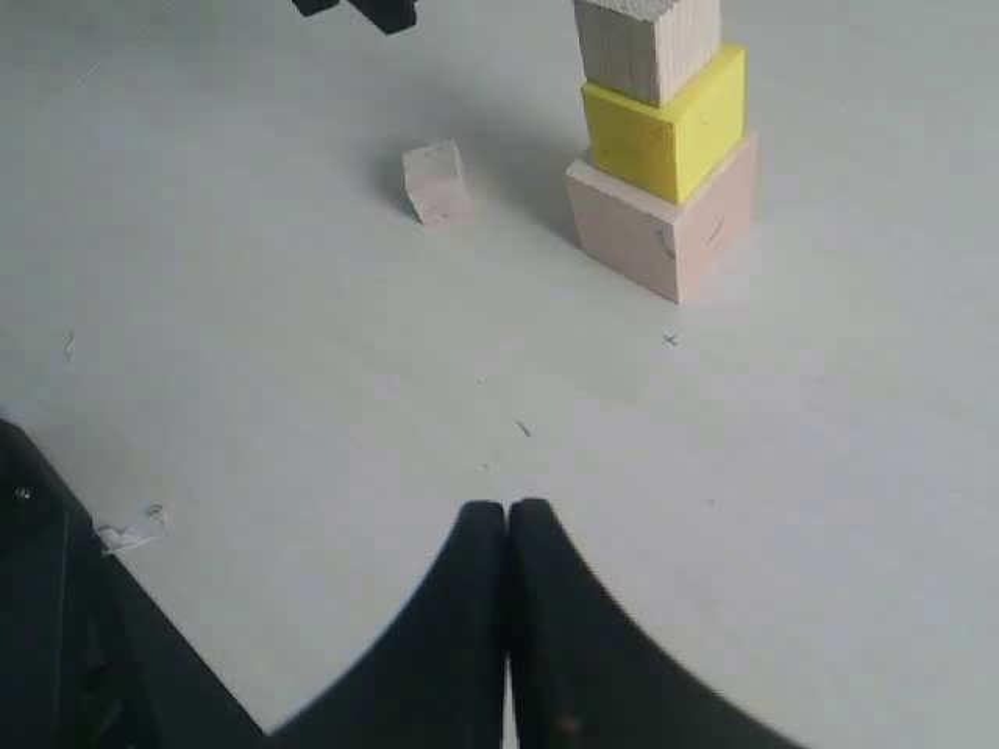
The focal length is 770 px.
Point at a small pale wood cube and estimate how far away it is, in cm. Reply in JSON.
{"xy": [643, 47], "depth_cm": 35.6}
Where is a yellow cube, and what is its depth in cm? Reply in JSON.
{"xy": [667, 147], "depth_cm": 39.5}
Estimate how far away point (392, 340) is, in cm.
53.5
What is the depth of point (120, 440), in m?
0.546
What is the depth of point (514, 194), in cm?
57.9
